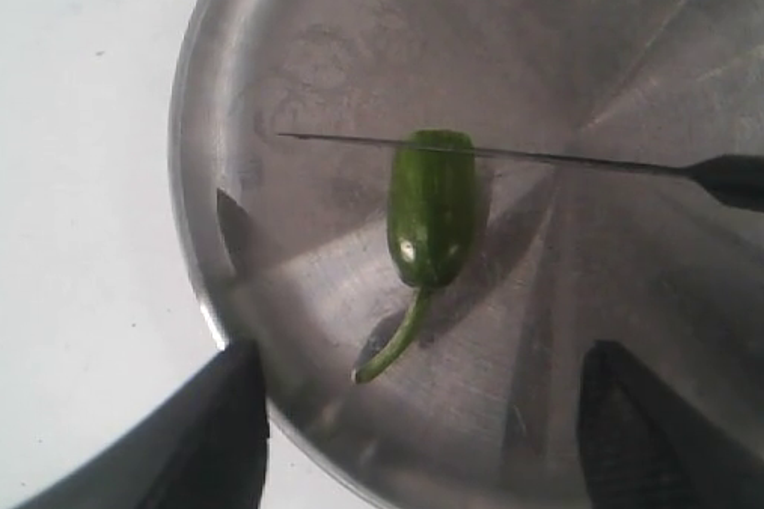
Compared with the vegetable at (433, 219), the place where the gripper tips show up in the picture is lower.
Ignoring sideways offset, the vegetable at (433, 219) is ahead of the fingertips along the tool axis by 9.6 centimetres.
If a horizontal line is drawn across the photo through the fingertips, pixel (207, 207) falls above it.
